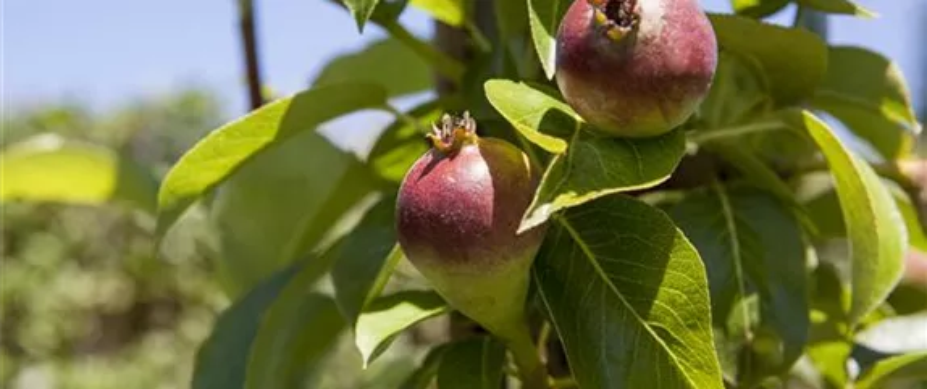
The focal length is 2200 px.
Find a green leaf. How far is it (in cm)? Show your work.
Pixel: (254, 141)
Edges: (159, 196), (377, 86)
Span in the image = √((377 − 159)² + (196 − 86)²) = 244 px
Physical span ≈ 5.6 cm
Distance from the camera = focal length × physical span ÷ span in the image = 2200 × 5.6 ÷ 244 = 50.5 cm
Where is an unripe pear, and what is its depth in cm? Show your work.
Pixel: (472, 223)
Edges: (446, 115), (494, 333)
Span in the image = √((494 − 446)² + (333 − 115)²) = 223 px
Physical span ≈ 4.3 cm
Distance from the camera = focal length × physical span ÷ span in the image = 2200 × 4.3 ÷ 223 = 42.4 cm
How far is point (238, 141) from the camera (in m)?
0.498
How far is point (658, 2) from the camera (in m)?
0.411
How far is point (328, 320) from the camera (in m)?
0.565
